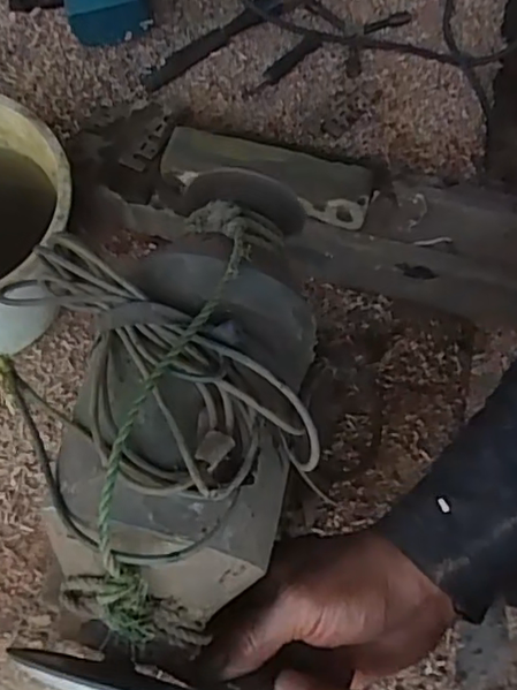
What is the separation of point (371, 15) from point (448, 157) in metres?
0.212

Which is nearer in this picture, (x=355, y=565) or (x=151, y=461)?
(x=151, y=461)

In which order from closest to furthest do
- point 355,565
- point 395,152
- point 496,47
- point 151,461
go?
1. point 151,461
2. point 355,565
3. point 395,152
4. point 496,47

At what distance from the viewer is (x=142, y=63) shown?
2.499 feet

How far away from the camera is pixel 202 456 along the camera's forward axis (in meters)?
0.321

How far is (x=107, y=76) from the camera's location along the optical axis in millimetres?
748

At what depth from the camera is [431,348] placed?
62.8 cm

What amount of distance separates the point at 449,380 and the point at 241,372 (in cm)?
32.7

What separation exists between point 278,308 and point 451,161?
1.367 feet

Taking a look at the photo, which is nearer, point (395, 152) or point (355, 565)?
point (355, 565)

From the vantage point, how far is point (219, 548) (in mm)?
336

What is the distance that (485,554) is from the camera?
37.8cm

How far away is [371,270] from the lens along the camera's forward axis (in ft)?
2.016

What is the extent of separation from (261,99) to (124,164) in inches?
7.75

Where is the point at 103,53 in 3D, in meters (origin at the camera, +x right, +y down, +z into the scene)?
(-0.177, -0.332, 0.760)

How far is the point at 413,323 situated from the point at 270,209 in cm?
23.5

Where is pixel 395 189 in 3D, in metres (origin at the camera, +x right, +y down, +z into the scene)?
(0.124, -0.143, 0.631)

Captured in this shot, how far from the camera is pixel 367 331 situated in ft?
2.091

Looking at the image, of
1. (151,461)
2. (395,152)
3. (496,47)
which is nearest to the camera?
(151,461)

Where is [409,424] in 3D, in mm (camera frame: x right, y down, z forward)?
(129, 68, 602)

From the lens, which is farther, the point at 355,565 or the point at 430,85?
the point at 430,85

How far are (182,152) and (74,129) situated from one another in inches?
7.15

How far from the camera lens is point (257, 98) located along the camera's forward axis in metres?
0.738
